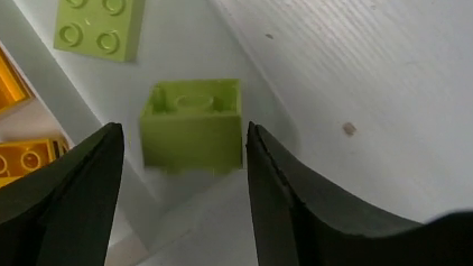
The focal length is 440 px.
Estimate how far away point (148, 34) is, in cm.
19.8
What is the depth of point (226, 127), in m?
0.147
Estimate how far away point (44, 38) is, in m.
0.203
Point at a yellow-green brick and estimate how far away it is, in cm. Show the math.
Location: (193, 127)
Edges: (140, 126), (241, 126)
Size in pixels = 241 - 140 = 101 px
True size ≈ 3.4 cm
Distance = focal length · true size / size in pixels = 440 · 3.4 / 101 = 14.8 cm
